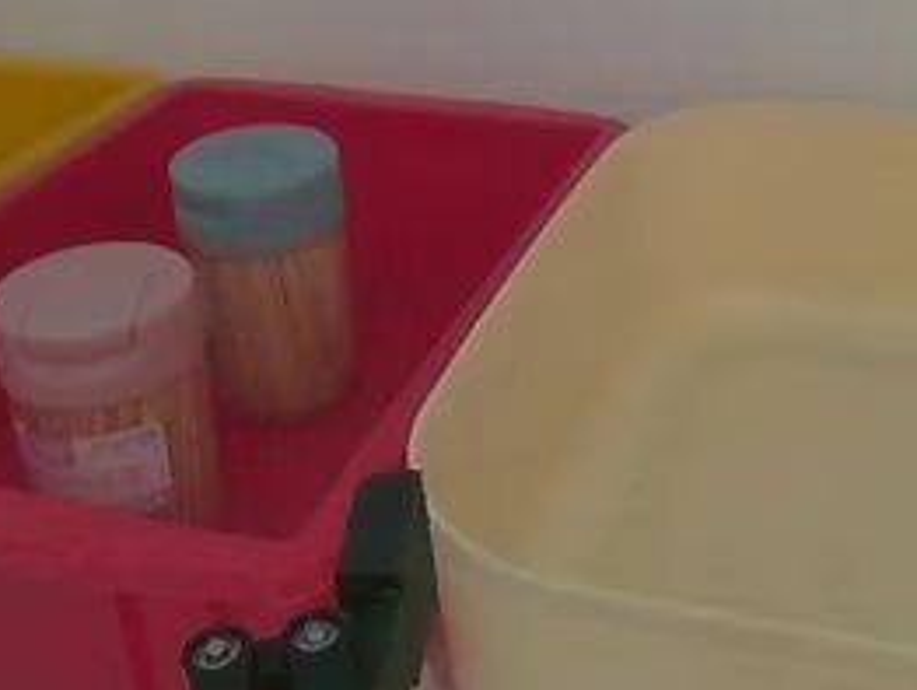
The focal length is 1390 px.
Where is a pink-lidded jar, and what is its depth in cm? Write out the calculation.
Position in the image: (96, 323)
Edges: (10, 398), (208, 375)
Span in the image = √((208 - 10)² + (398 - 375)²) = 199 px
Physical span ≈ 4.6 cm
Depth = focal length × physical span / span in the image = 1390 × 4.6 / 199 = 32.1 cm
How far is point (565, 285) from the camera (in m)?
0.396
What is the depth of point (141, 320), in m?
0.331
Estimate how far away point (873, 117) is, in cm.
46.4
